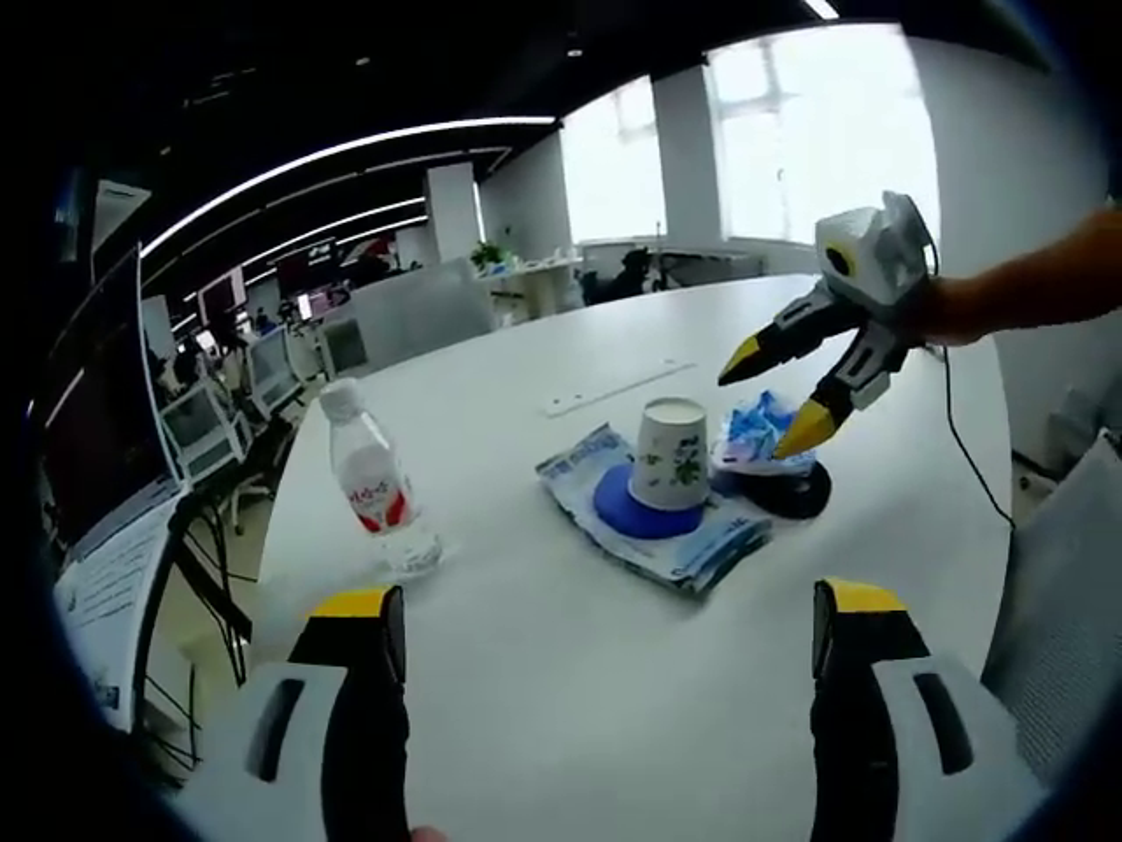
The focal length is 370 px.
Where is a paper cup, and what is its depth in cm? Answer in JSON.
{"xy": [672, 456], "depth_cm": 29.1}
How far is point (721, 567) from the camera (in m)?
0.267
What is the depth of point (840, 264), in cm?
18.9
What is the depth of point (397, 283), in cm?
104.3
